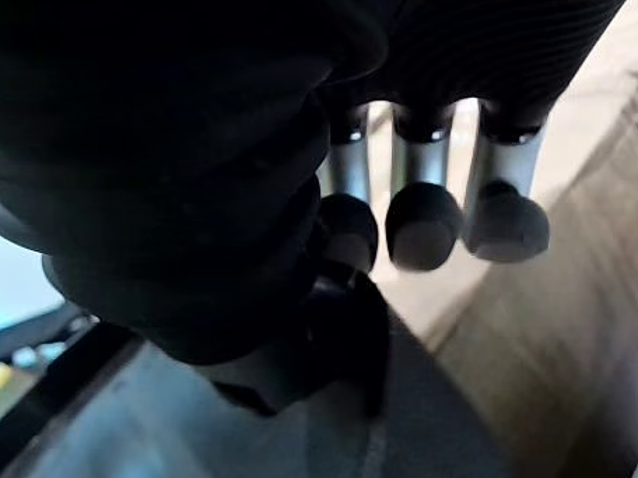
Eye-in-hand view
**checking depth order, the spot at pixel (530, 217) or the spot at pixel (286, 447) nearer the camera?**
spot at pixel (530, 217)

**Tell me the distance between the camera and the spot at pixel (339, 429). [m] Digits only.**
0.081

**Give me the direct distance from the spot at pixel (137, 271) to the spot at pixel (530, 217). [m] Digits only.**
0.086

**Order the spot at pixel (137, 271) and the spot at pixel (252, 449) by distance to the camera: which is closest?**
spot at pixel (137, 271)

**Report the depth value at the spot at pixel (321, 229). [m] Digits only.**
0.095

